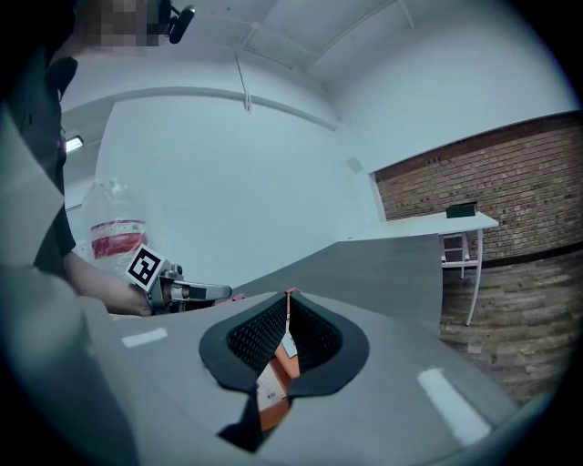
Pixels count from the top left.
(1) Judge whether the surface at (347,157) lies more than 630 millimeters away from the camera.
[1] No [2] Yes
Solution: [2]
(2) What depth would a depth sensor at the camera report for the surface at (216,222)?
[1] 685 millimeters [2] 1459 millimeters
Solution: [1]
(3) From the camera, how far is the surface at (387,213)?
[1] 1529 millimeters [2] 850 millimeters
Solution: [1]
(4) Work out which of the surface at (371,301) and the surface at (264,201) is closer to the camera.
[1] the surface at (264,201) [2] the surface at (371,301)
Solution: [2]
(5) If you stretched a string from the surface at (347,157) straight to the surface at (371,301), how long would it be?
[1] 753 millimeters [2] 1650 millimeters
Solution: [2]
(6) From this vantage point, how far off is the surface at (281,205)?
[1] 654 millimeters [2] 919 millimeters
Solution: [2]
